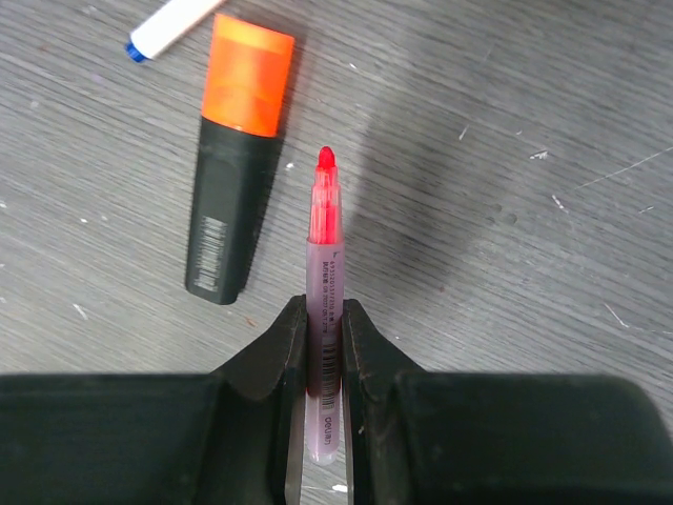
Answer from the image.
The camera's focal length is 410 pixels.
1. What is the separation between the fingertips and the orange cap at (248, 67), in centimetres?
8.4 centimetres.
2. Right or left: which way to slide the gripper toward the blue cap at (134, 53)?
Left.
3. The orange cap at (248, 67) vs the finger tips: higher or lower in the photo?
Higher.
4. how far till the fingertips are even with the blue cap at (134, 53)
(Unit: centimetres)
6.7 centimetres.
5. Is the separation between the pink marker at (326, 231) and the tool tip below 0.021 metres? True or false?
False.
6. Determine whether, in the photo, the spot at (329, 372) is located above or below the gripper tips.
Below.
